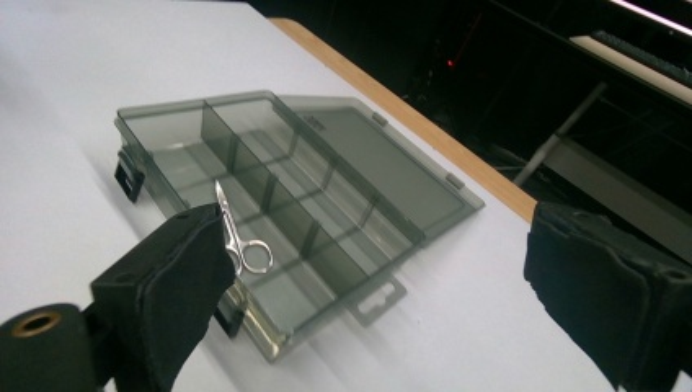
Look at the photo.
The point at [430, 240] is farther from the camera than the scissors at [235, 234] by 6 cm.
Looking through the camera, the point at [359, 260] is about 27 cm away.
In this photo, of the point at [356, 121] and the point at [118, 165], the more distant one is the point at [356, 121].
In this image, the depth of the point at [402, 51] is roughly 153 cm.
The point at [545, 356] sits 27 cm from the camera.
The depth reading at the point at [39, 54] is 32 cm.
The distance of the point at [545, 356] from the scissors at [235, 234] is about 25 cm.
